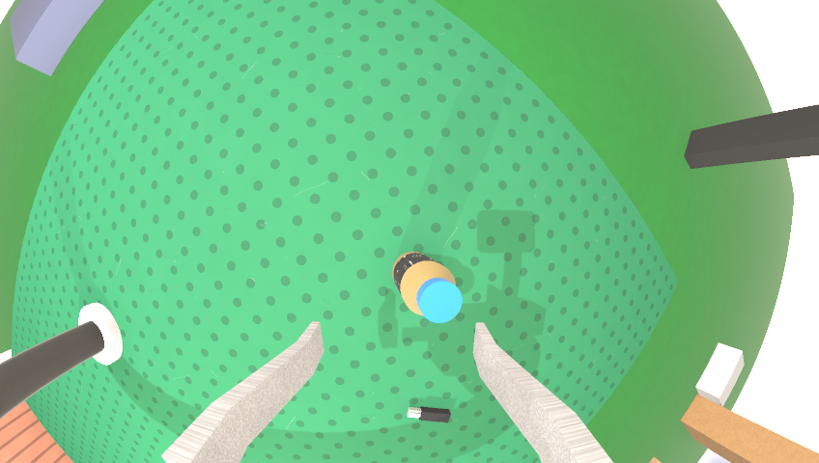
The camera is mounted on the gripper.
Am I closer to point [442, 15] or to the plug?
the plug
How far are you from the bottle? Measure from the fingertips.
4.6 centimetres
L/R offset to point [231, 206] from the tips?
left 18.8 centimetres
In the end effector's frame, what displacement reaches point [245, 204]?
left 17.1 centimetres, then up 6.2 centimetres, then forward 13.9 centimetres
